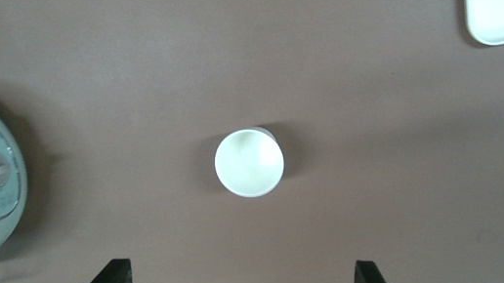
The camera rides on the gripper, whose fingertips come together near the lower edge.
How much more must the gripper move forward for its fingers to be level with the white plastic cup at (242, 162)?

29.5 cm

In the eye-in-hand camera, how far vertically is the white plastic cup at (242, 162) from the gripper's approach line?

0.7 cm up

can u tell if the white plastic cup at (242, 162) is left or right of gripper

left

